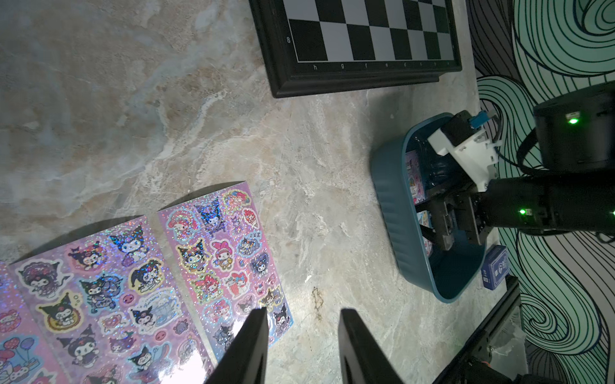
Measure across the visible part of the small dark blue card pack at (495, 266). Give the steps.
Actual size ≈ 10.5 cm
Edges: (488, 289), (503, 245)
Size in the image = √((503 - 488)² + (289 - 245)²) = 46 px
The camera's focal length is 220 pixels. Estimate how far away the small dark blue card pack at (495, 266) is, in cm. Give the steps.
Distance from the camera = focal length · actual size / size in the image = 220 · 10.5 / 46 = 50.2 cm
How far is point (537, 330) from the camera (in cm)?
57.8
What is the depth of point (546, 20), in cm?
43.2
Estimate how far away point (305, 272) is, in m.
0.270
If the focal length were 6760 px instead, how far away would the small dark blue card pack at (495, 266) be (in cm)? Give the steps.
Distance from the camera = focal length · actual size / size in the image = 6760 · 10.5 / 46 = 1543.0 cm
